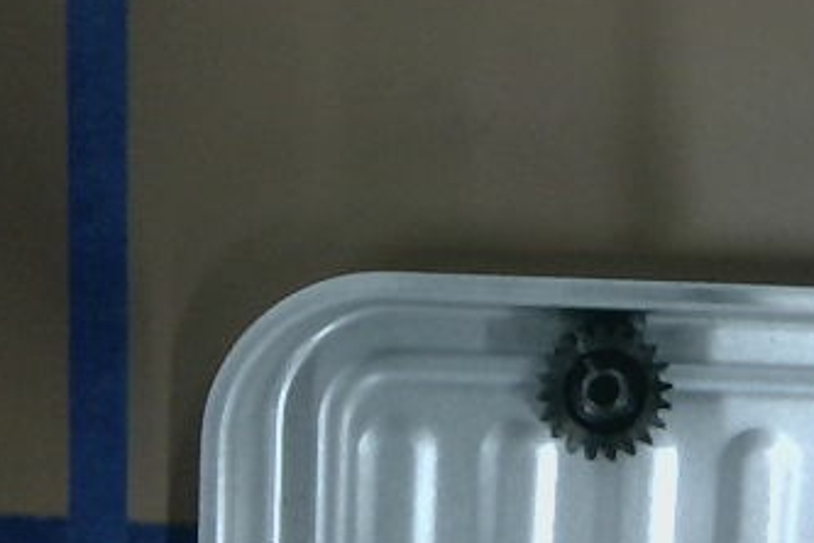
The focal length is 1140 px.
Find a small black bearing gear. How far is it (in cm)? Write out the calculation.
Position in the image: (602, 390)
Opposite edges: (606, 314), (606, 453)
Size in the image = 453 - 314 = 139 px
Physical size ≈ 2.2 cm
Distance = focal length × physical size / size in the image = 1140 × 2.2 / 139 = 18.0 cm
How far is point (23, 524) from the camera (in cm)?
19.2
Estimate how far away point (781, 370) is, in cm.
18.8
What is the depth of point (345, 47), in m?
0.186
